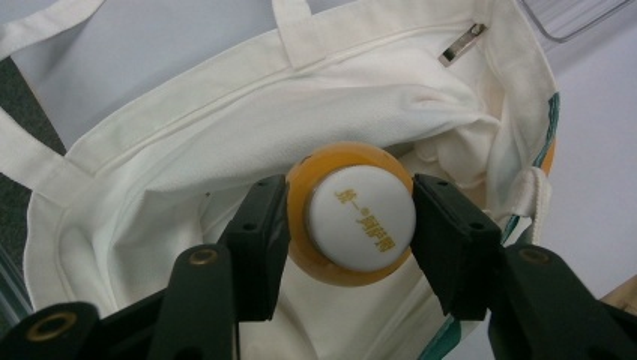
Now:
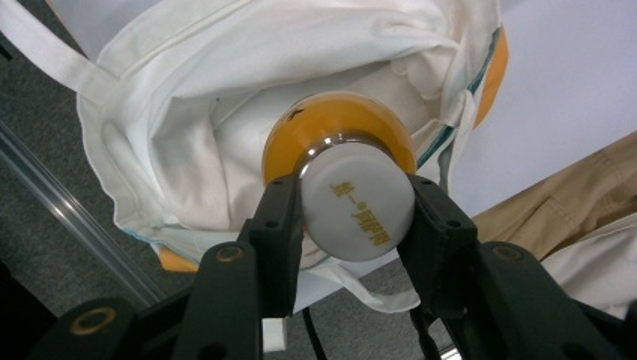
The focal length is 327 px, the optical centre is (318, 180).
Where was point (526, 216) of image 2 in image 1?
hidden
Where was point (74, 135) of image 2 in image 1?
hidden
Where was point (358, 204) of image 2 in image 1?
moved
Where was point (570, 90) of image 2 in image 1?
[624, 174]
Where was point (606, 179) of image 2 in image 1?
out of view
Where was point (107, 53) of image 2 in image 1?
[82, 145]
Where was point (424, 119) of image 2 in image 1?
hidden
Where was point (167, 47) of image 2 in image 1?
[156, 139]
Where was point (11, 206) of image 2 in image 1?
out of view
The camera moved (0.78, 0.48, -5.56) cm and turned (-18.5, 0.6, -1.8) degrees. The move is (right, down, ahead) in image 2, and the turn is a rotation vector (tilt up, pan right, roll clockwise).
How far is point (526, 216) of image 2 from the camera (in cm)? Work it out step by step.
Match in image 1: hidden, so can't triangulate
Depth ≈ 39.8 cm
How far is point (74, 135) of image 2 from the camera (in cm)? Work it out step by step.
Match in image 1: hidden, so can't triangulate
Depth ≈ 97.1 cm
